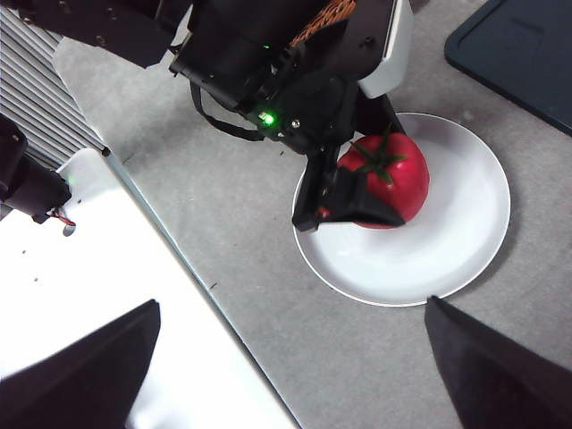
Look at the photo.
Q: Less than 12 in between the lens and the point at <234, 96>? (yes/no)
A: Yes
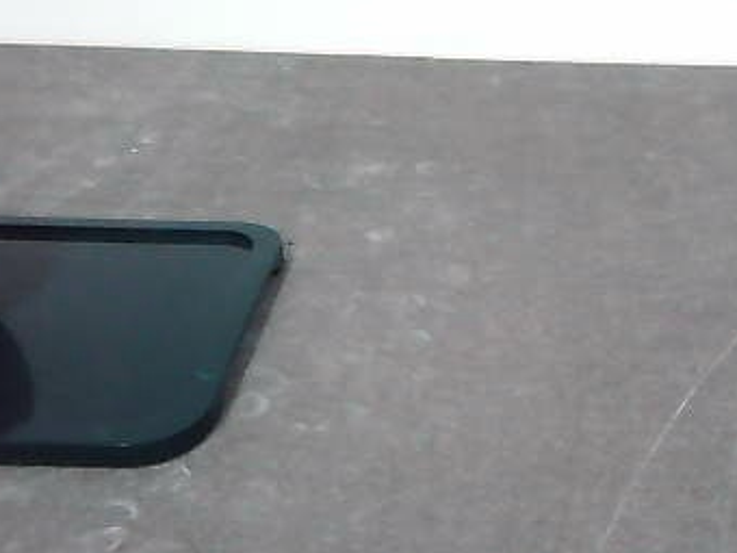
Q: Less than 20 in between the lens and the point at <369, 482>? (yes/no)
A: Yes
